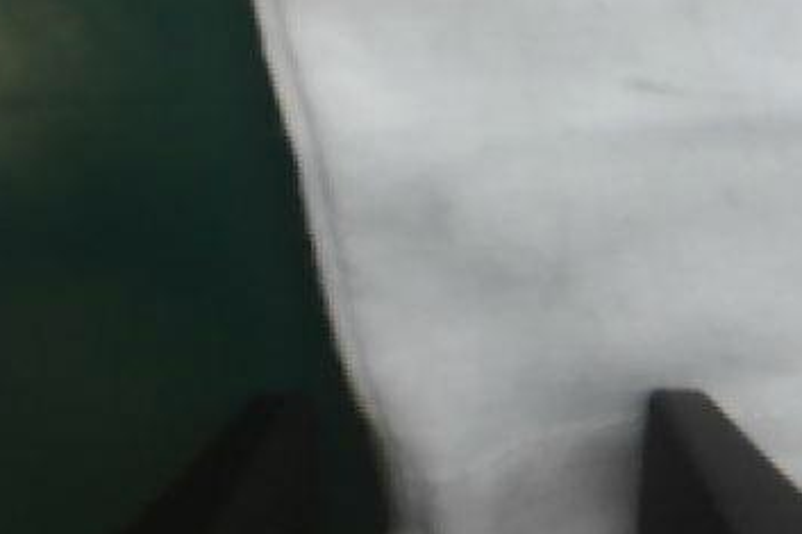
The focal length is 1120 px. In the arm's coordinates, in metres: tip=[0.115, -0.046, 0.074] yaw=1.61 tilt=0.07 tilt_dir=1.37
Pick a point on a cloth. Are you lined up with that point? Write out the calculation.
Cloth: pixel (739, 48)
Spot straight below the gripper: (489, 470)
Offset right in the image ≈ 0.026 m
Offset up in the image ≈ 0.044 m
Image right, in the arm's axes = (cos(yaw), sin(yaw)) = (cos(1.61), sin(1.61)) = (-0.039, 0.999)
Image up, in the arm's axes = (-sin(yaw), cos(yaw)) = (-0.999, -0.039)
Move = offset right × image right + offset up × image up = 0.026 × (-0.039, 0.999) + 0.044 × (-0.999, -0.039) = (-0.045, 0.024) m
New position = tip + move = (0.115, -0.046) + (-0.045, 0.024) = (0.070, -0.022) m
Distance to move = √((-0.045)² + 0.024²) = 0.051 m
Lined up (within 0.02 m)? 0.051 ≥ 0.02, so no
